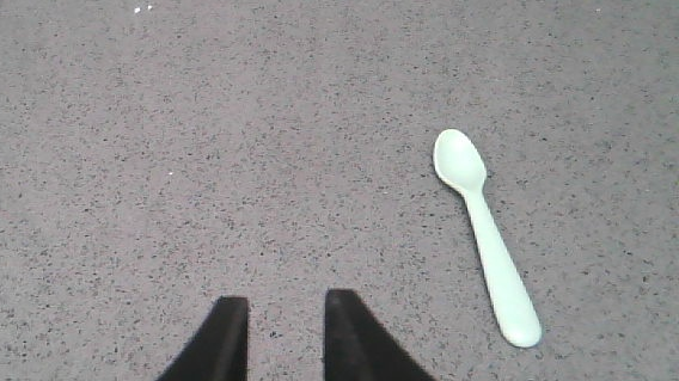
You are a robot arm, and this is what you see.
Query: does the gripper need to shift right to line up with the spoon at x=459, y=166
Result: Yep
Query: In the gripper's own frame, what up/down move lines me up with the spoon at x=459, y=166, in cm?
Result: 6.3 cm down
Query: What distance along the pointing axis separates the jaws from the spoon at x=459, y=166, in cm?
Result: 27.1 cm
